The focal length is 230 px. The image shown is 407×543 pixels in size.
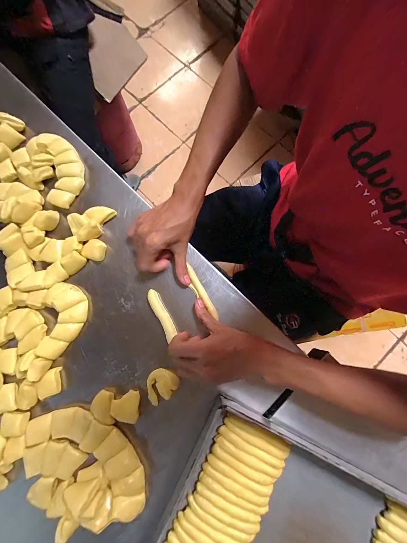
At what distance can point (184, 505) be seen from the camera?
32.5 cm

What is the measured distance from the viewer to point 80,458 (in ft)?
1.118

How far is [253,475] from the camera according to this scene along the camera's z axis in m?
0.326

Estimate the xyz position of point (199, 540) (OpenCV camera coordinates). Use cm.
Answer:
(-0.5, 36.7, 31.3)

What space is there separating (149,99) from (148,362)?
5.348 ft

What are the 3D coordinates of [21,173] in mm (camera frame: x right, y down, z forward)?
(-323, -175, 409)

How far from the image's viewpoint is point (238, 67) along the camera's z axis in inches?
12.92

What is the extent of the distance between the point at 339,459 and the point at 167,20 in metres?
2.407

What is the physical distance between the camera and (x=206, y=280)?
396 millimetres

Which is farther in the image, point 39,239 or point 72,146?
point 72,146

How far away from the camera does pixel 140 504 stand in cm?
32.4

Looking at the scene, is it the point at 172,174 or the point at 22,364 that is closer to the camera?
the point at 22,364

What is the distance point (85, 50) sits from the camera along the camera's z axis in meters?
0.756

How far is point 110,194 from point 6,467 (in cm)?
45.3

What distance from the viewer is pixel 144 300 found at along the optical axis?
0.391 meters

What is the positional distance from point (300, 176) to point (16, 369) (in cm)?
52.8

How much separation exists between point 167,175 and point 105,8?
67.3 cm

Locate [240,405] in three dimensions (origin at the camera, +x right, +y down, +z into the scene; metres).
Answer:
(0.058, 0.207, 0.354)

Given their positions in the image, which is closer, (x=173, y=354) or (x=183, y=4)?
(x=173, y=354)

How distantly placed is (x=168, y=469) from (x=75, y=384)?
19.2 centimetres

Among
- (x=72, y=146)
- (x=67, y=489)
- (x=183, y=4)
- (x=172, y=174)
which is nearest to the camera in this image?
(x=67, y=489)

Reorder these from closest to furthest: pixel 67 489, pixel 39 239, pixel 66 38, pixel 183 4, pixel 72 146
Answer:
pixel 67 489
pixel 39 239
pixel 72 146
pixel 66 38
pixel 183 4

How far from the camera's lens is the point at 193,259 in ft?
1.315
